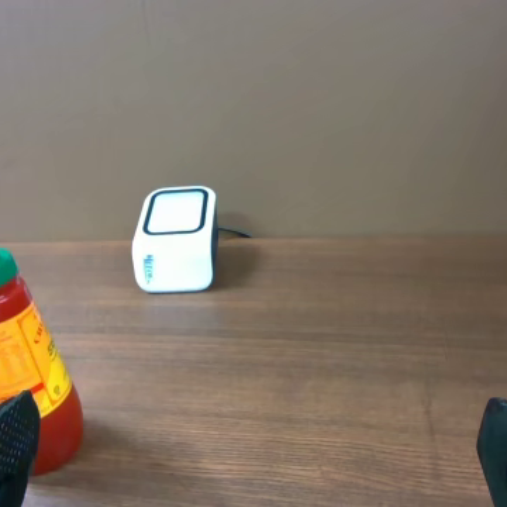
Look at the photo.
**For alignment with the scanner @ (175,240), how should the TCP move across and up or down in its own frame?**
0.095 m to the left; 0.125 m down

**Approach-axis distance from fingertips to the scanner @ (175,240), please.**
About 0.388 m

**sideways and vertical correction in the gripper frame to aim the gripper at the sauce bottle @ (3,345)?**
0.150 m to the left; 0.088 m down

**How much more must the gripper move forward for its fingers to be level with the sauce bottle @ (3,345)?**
About 0.144 m

